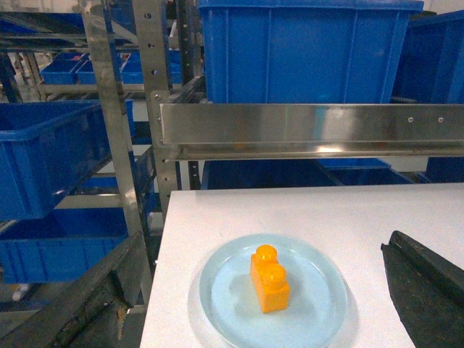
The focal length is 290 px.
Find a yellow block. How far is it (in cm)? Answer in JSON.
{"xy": [270, 279], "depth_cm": 32.7}
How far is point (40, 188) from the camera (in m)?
0.548
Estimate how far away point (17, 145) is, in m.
0.498
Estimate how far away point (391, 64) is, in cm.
48.5
